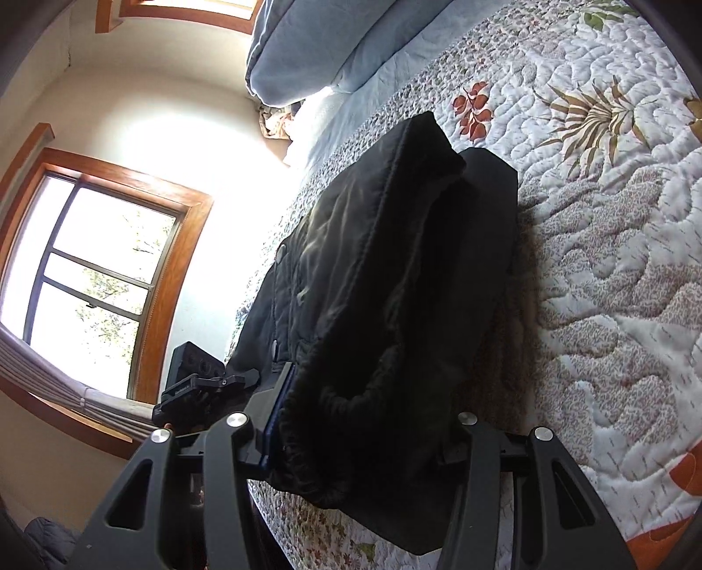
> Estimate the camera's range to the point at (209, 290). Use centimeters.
About 133.7 centimeters from the camera.
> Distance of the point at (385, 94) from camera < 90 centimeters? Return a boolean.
true
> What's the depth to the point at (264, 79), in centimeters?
52.2 centimeters.
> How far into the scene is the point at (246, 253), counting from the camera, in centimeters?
The camera is 146.3 centimeters from the point at (246, 253).
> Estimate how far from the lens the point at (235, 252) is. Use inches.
Approximately 56.2 inches.
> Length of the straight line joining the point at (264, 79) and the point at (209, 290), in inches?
It comes to 44.1 inches.
